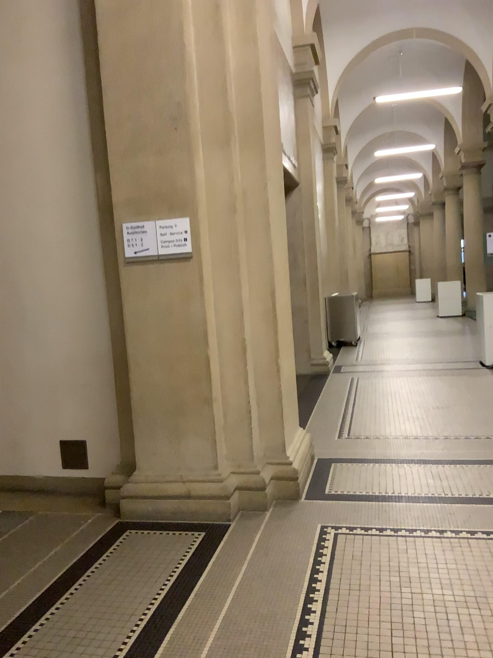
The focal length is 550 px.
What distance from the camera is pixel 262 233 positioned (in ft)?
11.5

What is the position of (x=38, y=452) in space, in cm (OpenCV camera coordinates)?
(-151, 91, 399)

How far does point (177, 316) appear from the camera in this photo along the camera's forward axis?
3334 mm

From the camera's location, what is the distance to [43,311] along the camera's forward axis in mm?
3850

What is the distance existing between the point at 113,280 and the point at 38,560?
1735mm

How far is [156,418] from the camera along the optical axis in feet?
11.2

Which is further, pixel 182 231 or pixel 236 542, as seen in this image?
pixel 182 231

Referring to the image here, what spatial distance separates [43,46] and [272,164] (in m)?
1.73

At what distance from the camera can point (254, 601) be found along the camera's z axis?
2418 mm

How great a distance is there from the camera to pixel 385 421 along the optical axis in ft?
16.3

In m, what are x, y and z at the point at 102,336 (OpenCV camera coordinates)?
(-1.00, 0.07, 3.79)

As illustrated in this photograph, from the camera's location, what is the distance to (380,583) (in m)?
2.48

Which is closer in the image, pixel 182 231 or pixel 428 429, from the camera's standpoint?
pixel 182 231

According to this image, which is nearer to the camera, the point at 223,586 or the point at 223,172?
the point at 223,586

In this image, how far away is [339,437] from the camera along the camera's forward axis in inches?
186

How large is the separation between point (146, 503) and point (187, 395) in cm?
70

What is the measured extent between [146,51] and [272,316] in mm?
1750

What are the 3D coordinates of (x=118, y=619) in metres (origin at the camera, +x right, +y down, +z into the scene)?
(-0.55, 1.25, 2.35)

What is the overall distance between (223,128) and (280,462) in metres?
2.15

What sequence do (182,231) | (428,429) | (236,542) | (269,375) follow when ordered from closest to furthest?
(236,542), (182,231), (269,375), (428,429)

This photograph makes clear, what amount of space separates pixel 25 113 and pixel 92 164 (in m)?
0.59

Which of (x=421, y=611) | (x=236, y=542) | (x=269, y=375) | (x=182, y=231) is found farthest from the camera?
(x=269, y=375)

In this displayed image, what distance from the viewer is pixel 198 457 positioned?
11.2ft
